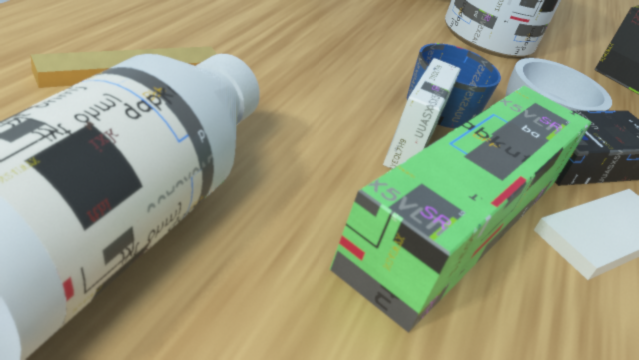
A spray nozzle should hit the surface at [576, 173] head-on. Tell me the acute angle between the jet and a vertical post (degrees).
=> approximately 90°
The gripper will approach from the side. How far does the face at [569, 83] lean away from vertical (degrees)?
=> approximately 5°
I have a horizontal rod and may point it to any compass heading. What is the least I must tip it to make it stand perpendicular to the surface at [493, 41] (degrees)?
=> approximately 0°
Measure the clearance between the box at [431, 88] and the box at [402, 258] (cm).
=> approximately 1.3 centimetres
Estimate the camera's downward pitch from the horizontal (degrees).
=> approximately 37°
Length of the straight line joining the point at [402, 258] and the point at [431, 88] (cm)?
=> approximately 10.8 centimetres
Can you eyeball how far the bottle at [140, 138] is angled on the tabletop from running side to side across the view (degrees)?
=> approximately 65°
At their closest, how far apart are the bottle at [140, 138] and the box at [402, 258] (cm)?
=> approximately 4.8 centimetres
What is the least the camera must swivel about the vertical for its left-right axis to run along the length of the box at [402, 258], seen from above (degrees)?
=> approximately 50°
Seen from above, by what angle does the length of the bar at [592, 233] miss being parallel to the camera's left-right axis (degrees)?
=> approximately 32°
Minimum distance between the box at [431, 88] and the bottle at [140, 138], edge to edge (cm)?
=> approximately 6.7 centimetres
